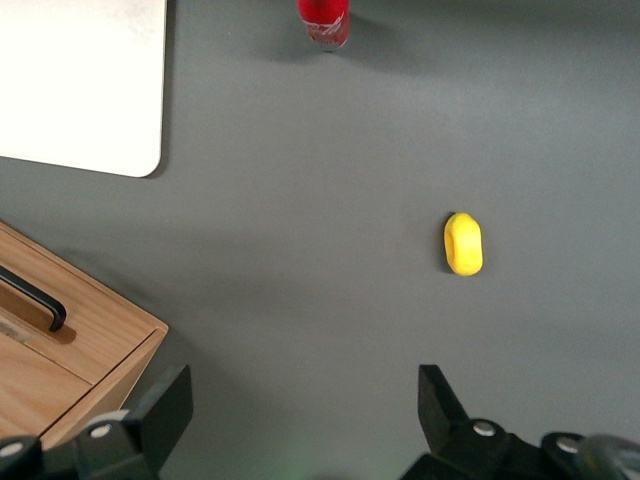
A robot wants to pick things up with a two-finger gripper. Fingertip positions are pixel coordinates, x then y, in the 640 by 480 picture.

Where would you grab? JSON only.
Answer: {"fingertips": [[436, 242], [483, 242]]}

